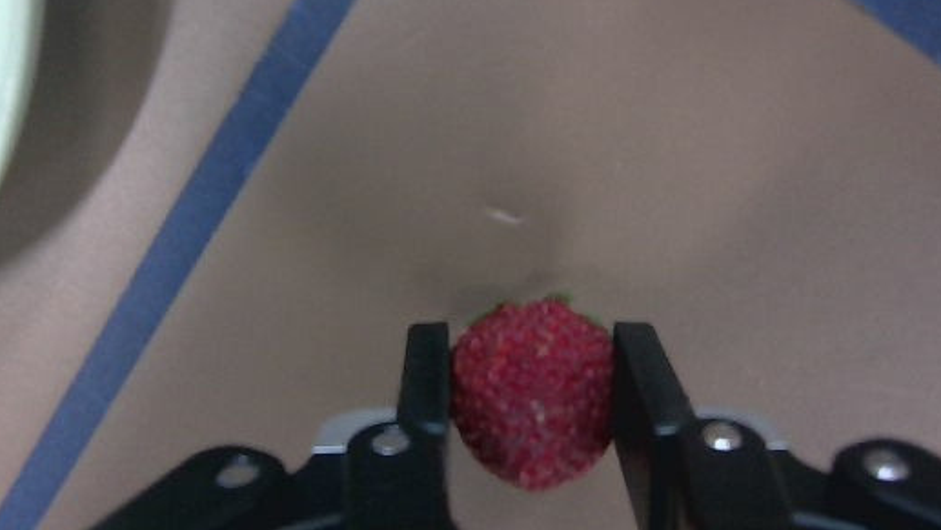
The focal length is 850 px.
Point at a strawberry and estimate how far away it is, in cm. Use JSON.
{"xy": [532, 363], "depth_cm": 14.0}
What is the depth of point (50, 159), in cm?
16.9
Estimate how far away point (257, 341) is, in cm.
17.8
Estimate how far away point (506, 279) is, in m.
0.17
